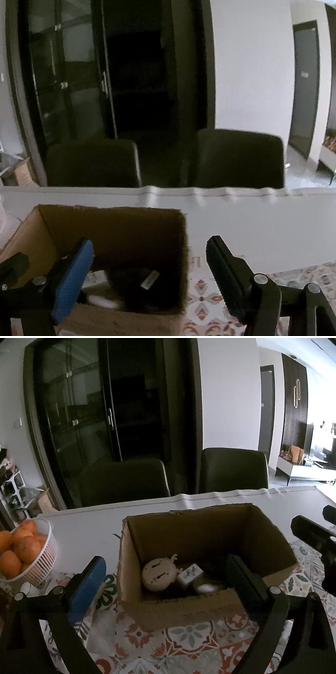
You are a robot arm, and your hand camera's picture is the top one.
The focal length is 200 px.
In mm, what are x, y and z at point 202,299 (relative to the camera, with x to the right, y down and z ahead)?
(62, 212, 271)

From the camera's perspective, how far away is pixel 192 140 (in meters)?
1.600

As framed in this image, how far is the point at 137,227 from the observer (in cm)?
26.4

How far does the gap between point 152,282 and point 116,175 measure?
416 millimetres

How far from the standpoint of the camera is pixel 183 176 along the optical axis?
69.08 inches

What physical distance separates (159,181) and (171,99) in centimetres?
72.0

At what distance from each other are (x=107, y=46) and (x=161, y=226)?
1408 mm

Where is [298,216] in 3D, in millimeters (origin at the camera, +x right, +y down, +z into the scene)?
(350, 116, 436)

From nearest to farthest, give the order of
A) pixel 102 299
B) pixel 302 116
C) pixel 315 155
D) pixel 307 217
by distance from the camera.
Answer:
pixel 102 299 → pixel 307 217 → pixel 315 155 → pixel 302 116

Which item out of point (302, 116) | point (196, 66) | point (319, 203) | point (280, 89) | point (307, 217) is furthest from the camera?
point (302, 116)

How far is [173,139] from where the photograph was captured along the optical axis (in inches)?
62.80

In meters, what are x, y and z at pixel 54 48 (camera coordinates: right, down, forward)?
(-0.832, -0.953, 1.154)

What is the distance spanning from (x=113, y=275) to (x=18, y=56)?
178.8 cm

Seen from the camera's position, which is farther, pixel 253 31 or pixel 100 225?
pixel 253 31

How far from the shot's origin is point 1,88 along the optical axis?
3.805 ft

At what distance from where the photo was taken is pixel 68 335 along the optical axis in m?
0.197

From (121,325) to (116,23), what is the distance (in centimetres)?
157.9

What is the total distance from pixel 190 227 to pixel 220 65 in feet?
3.545

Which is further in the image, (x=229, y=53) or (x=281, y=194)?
(x=229, y=53)

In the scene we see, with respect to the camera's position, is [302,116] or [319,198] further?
[302,116]

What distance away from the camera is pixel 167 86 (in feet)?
4.606

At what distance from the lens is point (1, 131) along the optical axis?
133.7 centimetres

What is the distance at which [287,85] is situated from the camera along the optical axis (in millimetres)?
1133
